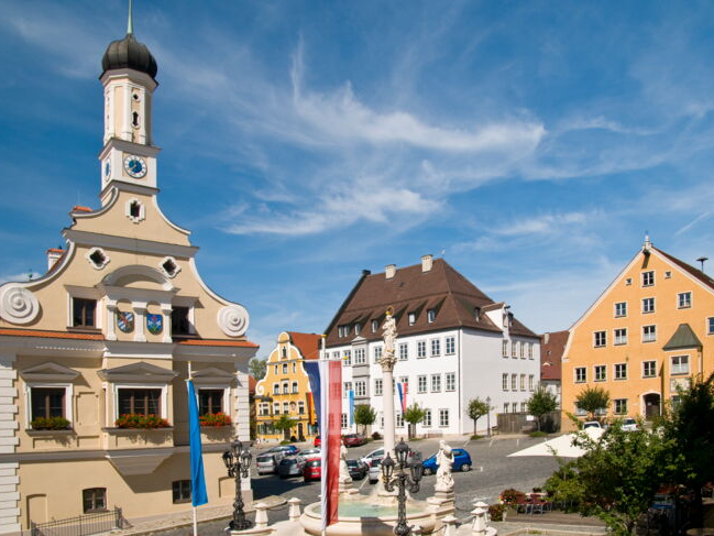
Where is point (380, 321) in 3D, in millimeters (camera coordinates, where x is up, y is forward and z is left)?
(-4965, 66071, -2123)

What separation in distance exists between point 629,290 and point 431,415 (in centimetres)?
1855

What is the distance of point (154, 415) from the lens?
1118 inches

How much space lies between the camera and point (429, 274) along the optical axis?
66.1 meters

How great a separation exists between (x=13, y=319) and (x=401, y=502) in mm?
16877

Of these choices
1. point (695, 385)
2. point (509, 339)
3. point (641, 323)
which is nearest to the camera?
point (695, 385)

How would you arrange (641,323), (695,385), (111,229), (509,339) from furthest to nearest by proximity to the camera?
(509,339), (641,323), (111,229), (695,385)

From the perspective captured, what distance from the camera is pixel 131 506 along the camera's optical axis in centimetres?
2804

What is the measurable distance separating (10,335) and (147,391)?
5.58 metres

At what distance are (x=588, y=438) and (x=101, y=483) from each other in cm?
1834

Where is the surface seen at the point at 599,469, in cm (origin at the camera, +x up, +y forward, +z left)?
(-508, 1815, -611)

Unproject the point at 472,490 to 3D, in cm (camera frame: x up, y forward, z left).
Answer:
(-973, 3146, -506)

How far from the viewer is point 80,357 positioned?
2749 centimetres

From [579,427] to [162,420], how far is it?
16310mm

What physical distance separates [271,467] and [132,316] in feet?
58.5

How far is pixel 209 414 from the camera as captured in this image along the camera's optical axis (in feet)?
100

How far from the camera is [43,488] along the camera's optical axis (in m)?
26.1

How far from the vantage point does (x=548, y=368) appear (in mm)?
72199

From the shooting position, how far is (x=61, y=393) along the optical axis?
2705 centimetres

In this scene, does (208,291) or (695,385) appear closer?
(695,385)

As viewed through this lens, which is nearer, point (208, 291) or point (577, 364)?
point (208, 291)

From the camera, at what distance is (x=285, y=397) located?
72.7m

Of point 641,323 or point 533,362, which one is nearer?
point 641,323
